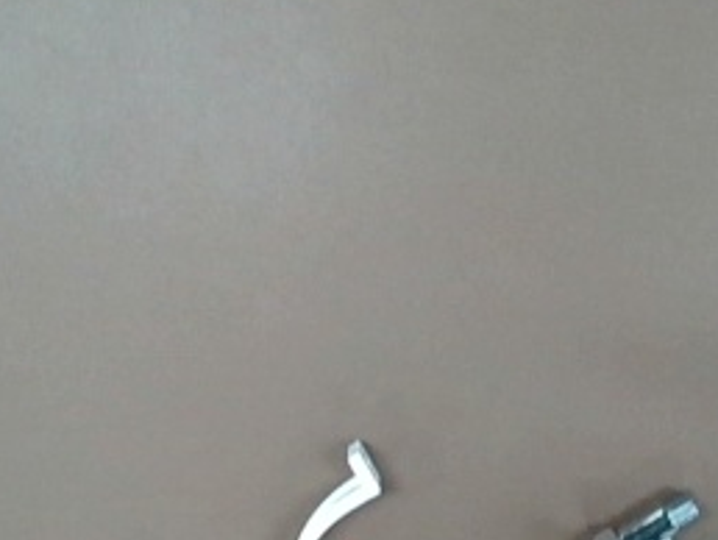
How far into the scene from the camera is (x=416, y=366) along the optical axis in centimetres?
58.8

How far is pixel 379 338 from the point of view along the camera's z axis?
0.589m

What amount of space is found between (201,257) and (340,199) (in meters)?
0.082

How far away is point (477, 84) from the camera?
1.886ft

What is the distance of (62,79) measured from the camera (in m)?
0.595

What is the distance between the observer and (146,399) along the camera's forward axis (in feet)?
1.979

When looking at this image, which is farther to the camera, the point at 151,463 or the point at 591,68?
the point at 151,463

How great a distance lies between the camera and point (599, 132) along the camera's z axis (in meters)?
0.570

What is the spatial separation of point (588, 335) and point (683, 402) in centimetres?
6.4

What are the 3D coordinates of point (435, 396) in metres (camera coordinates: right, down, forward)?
(0.042, 0.070, 0.588)

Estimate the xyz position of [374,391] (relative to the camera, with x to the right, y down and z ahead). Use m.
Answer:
(0.009, 0.067, 0.591)

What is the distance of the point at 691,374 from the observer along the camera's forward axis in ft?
1.883

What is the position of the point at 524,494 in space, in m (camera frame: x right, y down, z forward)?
(0.092, 0.125, 0.587)

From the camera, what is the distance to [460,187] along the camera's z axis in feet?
1.900

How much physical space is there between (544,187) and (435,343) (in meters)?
0.101

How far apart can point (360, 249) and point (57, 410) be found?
193 millimetres

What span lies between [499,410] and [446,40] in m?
0.197

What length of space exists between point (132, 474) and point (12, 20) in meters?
0.249

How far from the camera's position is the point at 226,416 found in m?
0.600

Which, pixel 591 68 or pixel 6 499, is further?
pixel 6 499
